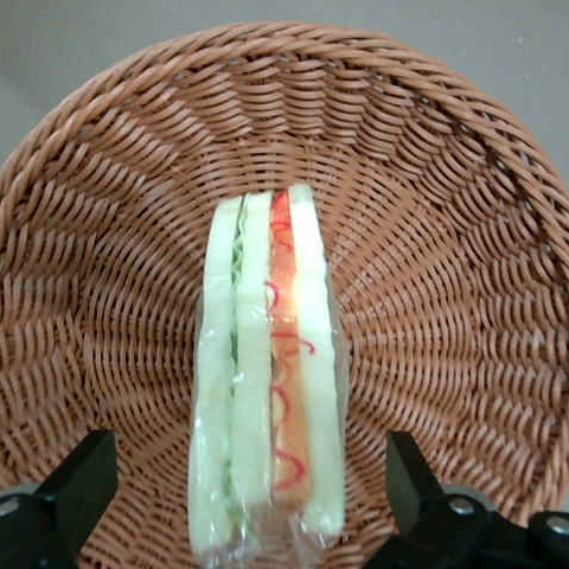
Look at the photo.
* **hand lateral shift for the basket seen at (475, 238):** right: 108 millimeters
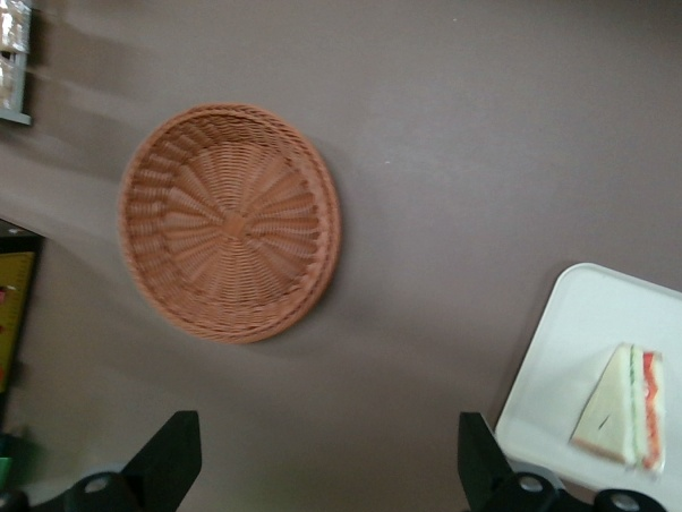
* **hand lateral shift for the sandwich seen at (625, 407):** right: 300 millimeters
